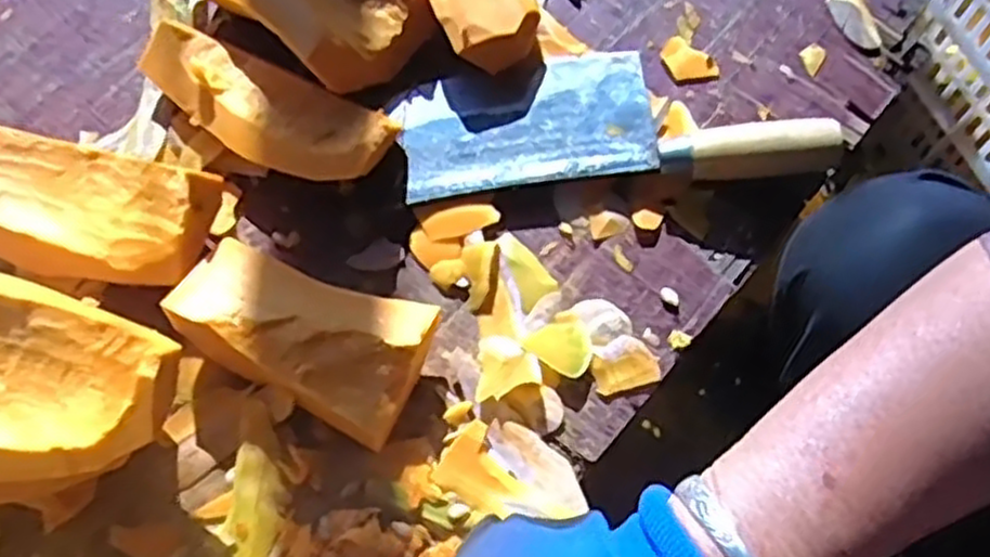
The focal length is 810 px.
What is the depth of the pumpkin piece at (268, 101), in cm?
45.2
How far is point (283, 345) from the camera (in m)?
0.386
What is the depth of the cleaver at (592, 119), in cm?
46.5
